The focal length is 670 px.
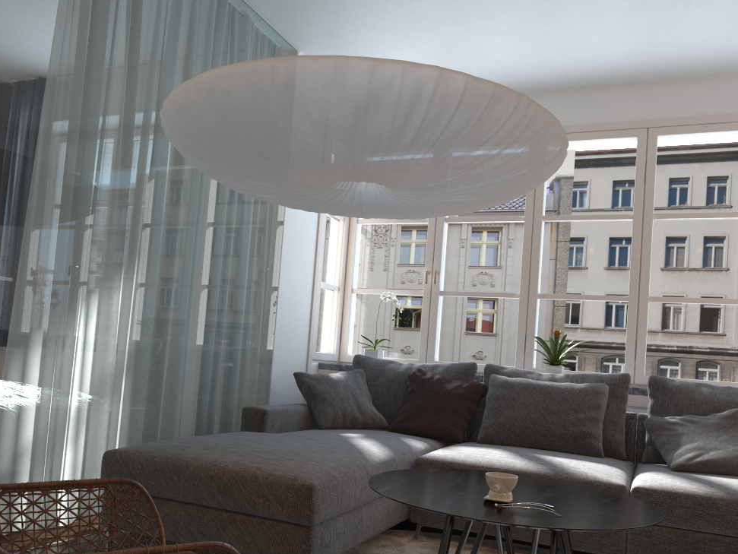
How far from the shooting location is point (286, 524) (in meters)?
2.29

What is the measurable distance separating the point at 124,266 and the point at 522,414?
2176 millimetres

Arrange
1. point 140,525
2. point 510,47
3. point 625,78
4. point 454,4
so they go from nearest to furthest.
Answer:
1. point 140,525
2. point 454,4
3. point 510,47
4. point 625,78

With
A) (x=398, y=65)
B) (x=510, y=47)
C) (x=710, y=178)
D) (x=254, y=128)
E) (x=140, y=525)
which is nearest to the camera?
(x=398, y=65)

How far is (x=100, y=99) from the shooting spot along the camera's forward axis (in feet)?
9.50

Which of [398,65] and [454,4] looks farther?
[454,4]

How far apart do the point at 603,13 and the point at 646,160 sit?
109 cm

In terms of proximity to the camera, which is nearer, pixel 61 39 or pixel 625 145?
pixel 61 39

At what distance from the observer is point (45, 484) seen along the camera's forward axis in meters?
1.75

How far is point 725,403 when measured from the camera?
3422 mm

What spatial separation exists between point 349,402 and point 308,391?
25 centimetres

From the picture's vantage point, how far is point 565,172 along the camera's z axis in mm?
59374

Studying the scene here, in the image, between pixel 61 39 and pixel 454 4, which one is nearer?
pixel 61 39

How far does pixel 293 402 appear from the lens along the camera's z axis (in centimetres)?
442

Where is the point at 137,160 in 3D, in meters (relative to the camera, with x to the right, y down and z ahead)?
(-1.05, -0.53, 3.10)

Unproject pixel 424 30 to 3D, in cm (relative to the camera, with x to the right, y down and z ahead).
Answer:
(32, -143, 404)

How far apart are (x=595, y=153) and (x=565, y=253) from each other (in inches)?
352

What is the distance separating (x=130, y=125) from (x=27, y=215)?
2.32 feet

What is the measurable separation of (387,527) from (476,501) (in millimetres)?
1217

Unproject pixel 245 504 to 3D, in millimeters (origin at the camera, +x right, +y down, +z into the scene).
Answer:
(-442, 809, 2337)

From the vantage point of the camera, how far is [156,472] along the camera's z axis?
250 cm

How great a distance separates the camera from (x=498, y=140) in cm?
206

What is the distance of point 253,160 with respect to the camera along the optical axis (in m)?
2.25
